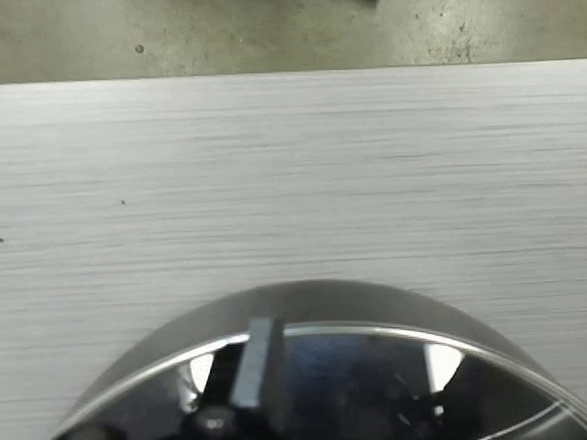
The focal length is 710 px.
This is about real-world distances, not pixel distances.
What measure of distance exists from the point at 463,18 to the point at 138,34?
546 mm

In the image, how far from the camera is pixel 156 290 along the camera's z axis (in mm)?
320

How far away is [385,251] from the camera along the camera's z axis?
318 millimetres

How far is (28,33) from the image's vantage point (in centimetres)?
123.8

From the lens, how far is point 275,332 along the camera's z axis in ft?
0.482

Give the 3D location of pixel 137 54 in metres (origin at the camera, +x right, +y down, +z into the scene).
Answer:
(-0.260, -0.276, 1.238)

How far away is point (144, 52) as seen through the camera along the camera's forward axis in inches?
48.71

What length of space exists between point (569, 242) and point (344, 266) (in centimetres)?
10.3

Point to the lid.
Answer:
[361,391]

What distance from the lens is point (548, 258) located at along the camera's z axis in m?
0.318

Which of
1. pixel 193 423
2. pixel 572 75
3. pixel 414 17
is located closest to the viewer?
pixel 193 423

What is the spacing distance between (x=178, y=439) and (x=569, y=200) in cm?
25.1

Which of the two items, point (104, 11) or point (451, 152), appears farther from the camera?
point (104, 11)

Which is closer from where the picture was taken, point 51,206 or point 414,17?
point 51,206

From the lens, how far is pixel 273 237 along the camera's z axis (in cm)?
31.8

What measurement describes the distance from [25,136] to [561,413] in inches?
9.52

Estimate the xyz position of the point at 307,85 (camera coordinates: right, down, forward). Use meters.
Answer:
(0.006, -0.058, 0.313)

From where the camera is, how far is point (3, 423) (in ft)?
1.068
